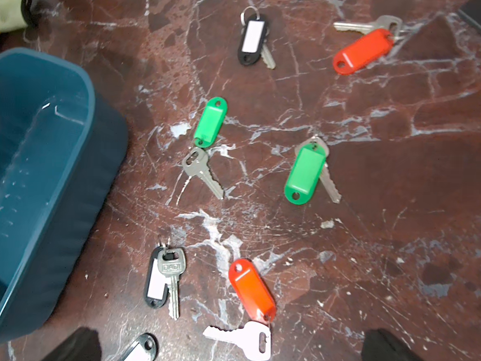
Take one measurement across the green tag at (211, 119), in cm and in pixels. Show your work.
Real span ≈ 4.9 cm
Endpoints: (200, 147), (221, 97)
Span in pixels = √((221 - 200)² + (147 - 97)²) = 54 px
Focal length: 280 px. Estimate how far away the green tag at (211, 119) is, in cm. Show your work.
Distance = focal length · real span / span in pixels = 280 · 4.9 / 54 = 25.4 cm
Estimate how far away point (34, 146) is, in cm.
31.6
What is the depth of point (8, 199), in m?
0.31
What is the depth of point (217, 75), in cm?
27.2
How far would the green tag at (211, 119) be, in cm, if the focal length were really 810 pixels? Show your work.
Distance = focal length · real span / span in pixels = 810 · 4.9 / 54 = 73.5 cm
